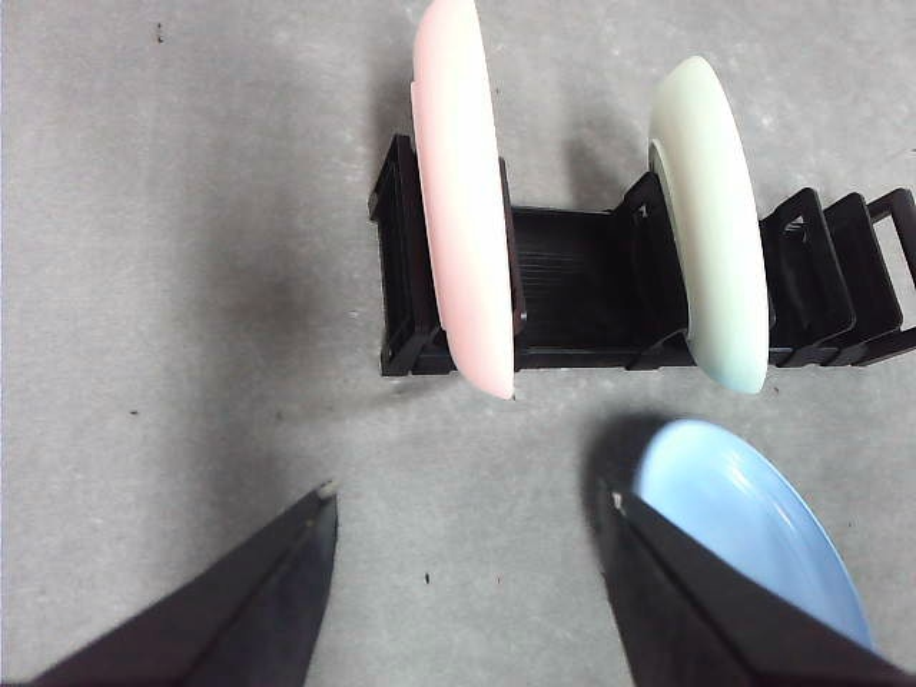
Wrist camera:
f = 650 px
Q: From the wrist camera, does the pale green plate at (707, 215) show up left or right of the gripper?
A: right
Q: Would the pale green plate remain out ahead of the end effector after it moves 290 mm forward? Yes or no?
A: no
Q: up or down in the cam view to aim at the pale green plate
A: up
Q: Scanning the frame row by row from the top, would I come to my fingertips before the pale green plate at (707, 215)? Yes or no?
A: no
